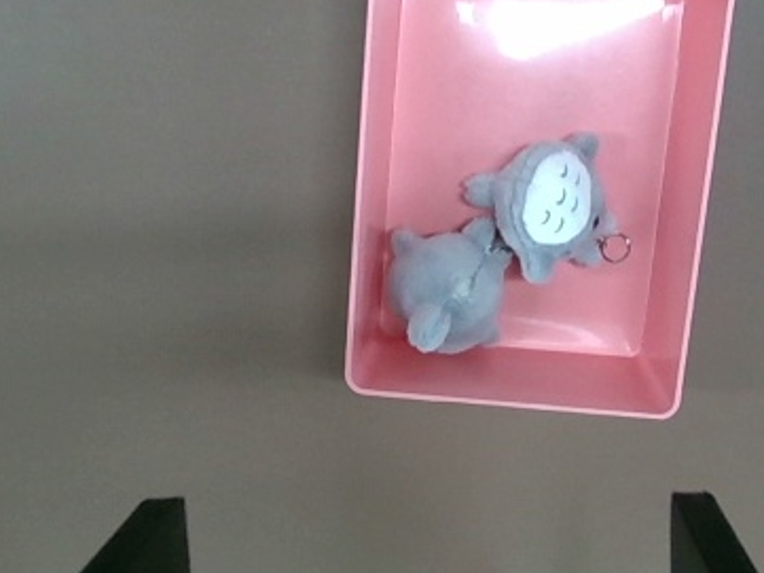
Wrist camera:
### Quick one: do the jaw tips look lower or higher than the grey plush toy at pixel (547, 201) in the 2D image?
lower

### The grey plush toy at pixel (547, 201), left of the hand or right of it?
right

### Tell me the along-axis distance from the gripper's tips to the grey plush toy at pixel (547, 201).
0.432 meters

